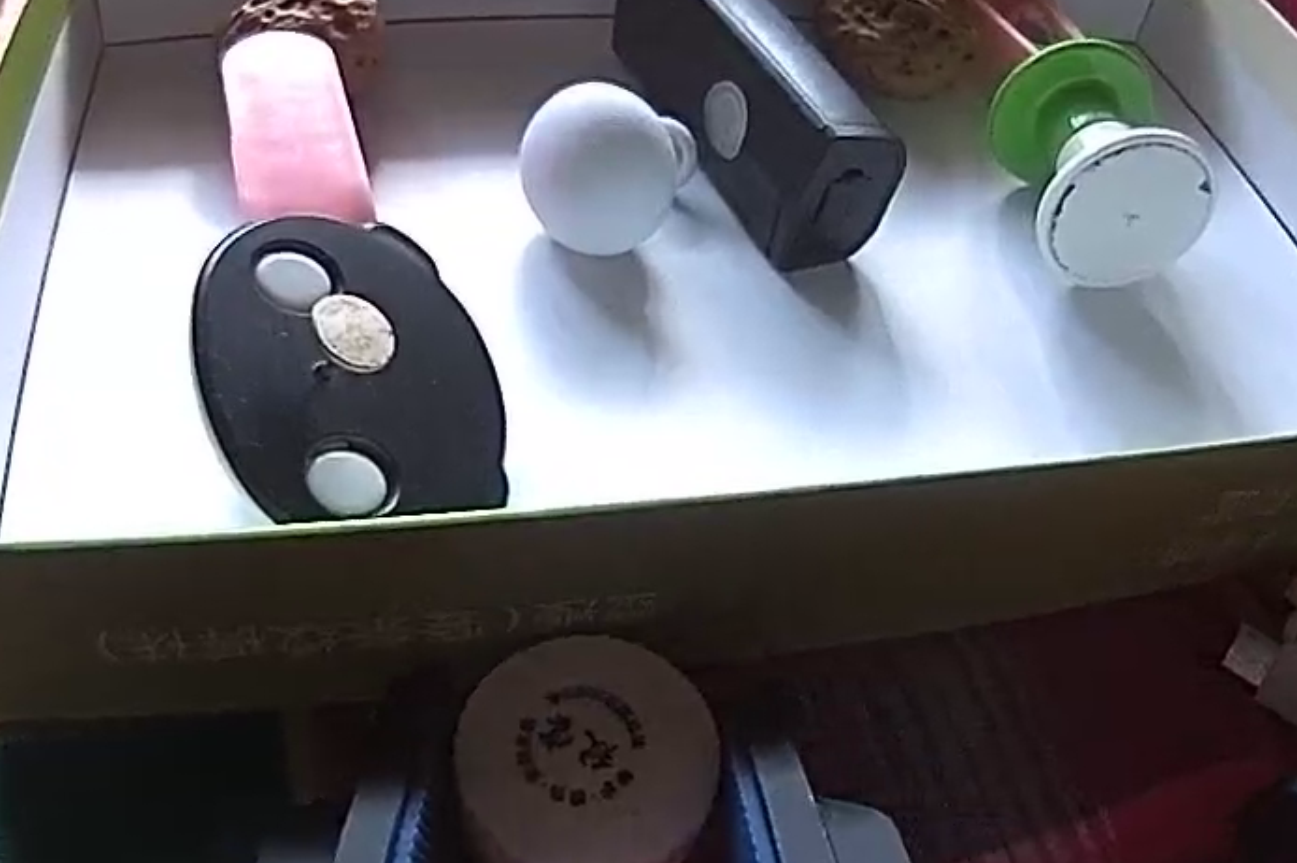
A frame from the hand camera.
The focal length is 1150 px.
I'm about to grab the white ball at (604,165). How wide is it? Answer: Roughly 2.4 cm.
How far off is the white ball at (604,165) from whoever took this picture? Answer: Roughly 16.4 cm.
